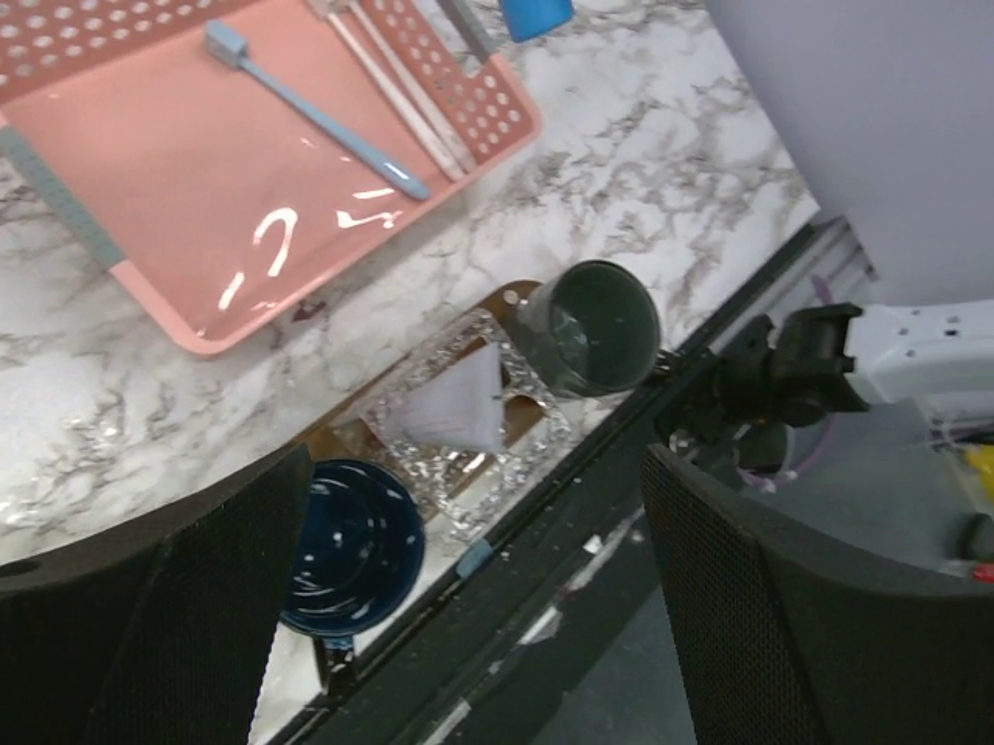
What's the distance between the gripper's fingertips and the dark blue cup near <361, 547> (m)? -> 0.258
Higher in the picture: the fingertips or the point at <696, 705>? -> the fingertips
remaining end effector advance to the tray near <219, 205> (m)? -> 0.270
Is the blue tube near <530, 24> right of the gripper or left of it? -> right
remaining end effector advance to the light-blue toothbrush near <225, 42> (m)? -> 0.352
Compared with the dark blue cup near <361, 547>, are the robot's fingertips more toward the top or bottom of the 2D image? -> top
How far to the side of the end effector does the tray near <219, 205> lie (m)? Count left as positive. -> 0.183
